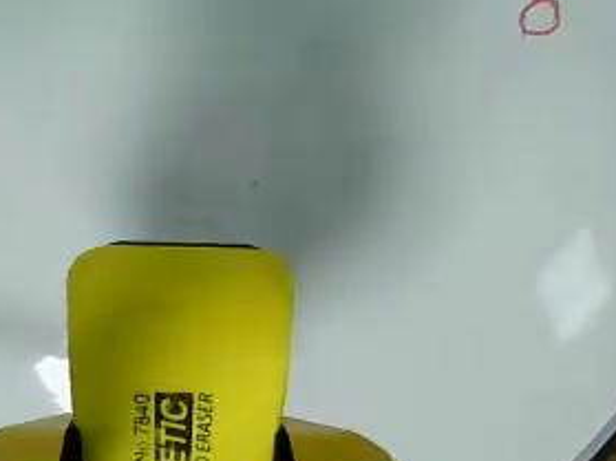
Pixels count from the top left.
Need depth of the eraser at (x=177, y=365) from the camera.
~8.8 cm
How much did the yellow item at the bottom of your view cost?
Can't tell from the photo.
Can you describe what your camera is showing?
I see a yellow eraser with black lettering in front of a shiny whitish board, with a small red loop drawn near the top right corner.
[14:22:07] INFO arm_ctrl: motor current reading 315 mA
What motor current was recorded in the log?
315 mA
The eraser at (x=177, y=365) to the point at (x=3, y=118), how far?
~13.6 cm
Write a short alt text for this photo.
A yellow magnetic eraser held against a whiteboard with a small red loop drawn on it.
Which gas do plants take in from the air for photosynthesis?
Carbon dioxide
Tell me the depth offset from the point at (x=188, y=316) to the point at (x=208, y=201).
~8.9 cm
